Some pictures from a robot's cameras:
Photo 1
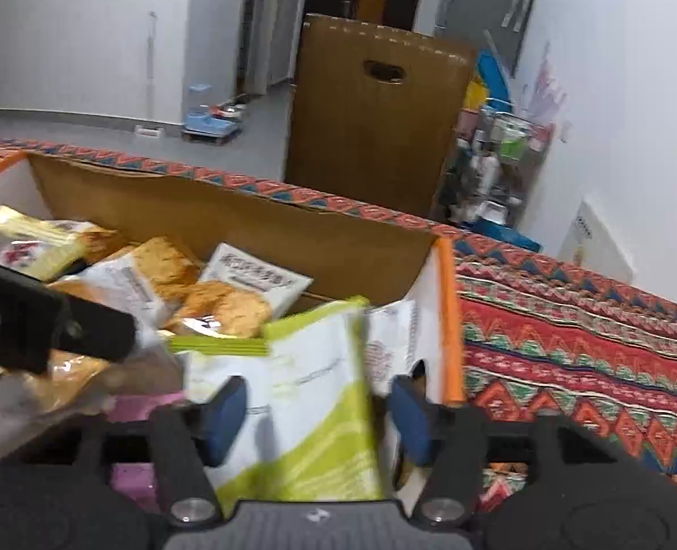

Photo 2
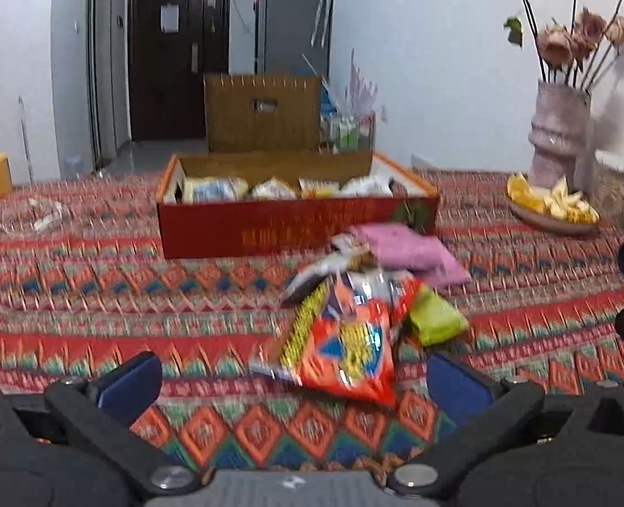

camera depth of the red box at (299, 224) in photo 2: 46.7 cm
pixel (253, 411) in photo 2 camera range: 26.7 cm
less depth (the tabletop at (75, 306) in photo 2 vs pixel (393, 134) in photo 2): the tabletop at (75, 306) in photo 2
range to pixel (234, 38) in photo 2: 431.3 cm
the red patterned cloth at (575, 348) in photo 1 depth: 29.5 cm
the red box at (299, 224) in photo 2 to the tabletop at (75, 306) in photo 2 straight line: 25.5 cm
